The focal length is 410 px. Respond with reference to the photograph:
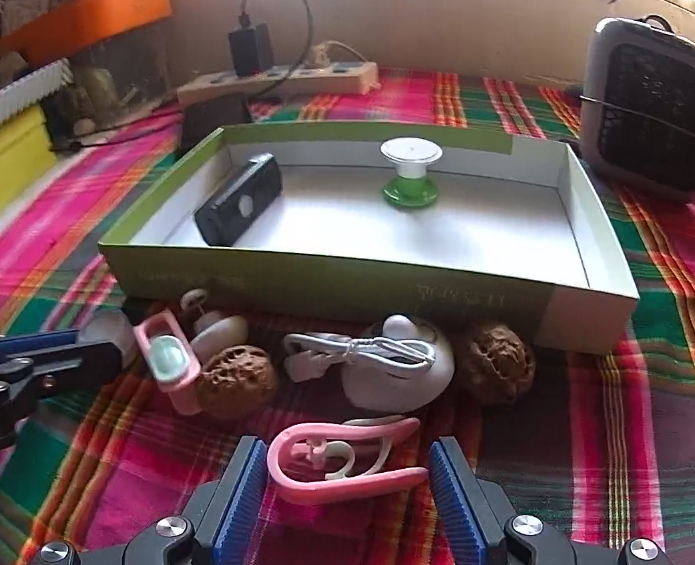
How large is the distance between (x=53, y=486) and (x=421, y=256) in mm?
200

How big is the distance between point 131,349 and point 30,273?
16.1 cm

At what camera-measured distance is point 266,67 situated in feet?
1.560

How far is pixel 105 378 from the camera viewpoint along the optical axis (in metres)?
0.148

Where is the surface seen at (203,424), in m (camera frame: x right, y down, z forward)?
(-0.055, 0.052, 0.141)

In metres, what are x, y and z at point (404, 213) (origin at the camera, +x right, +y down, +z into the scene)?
(0.032, -0.040, 0.233)

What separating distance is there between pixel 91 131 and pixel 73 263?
384 mm

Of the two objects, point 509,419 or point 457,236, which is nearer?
point 509,419

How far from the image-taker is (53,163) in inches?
16.67

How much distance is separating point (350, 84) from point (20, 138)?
402 mm

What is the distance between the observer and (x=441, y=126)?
0.248m

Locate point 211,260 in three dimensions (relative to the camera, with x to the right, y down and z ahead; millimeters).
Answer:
(-57, -10, 166)

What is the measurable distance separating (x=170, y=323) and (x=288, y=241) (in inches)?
3.38

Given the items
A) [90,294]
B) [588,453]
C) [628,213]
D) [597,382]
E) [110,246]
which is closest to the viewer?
[588,453]

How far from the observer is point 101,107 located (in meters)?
0.490

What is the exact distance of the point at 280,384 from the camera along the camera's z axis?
0.153m

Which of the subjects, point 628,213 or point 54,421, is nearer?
point 54,421

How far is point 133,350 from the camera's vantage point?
6.46 inches

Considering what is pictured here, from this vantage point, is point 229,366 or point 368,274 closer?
point 229,366

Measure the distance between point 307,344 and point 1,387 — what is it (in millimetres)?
104

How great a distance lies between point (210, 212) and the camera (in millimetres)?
207

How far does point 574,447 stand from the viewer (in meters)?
0.122

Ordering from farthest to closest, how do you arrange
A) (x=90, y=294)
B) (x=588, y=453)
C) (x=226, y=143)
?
(x=226, y=143)
(x=90, y=294)
(x=588, y=453)
